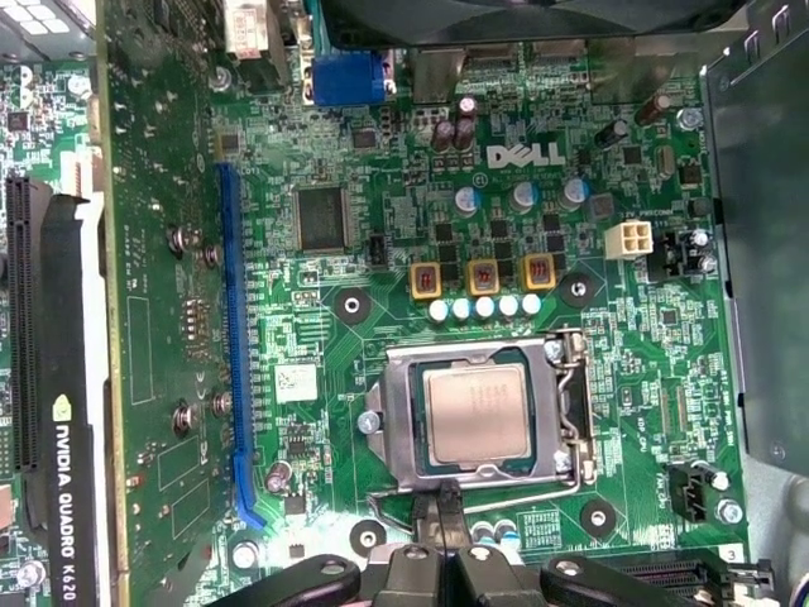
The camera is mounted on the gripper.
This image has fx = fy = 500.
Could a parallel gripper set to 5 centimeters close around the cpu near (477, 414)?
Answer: yes
